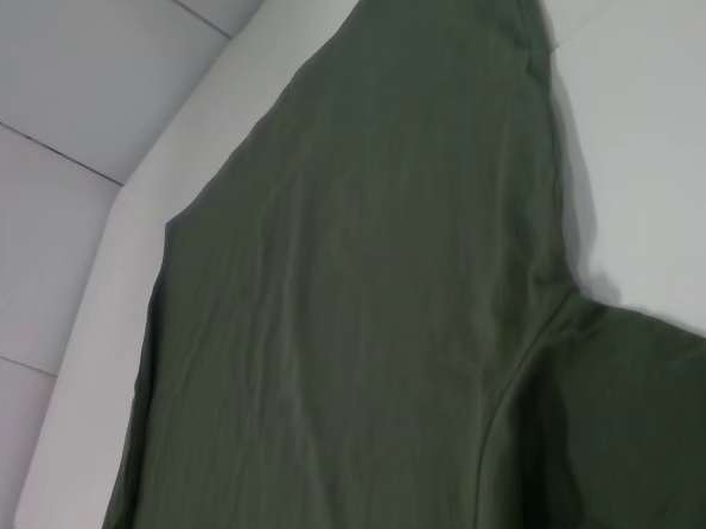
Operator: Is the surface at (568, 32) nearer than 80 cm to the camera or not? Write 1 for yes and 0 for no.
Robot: 1
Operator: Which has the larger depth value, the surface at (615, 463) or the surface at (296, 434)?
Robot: the surface at (296, 434)
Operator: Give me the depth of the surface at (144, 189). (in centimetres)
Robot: 110.5 cm
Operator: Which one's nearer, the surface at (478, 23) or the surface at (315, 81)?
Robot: the surface at (478, 23)
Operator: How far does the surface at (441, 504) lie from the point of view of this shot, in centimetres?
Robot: 29.7 cm
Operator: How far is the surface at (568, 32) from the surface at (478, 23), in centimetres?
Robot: 8.8 cm
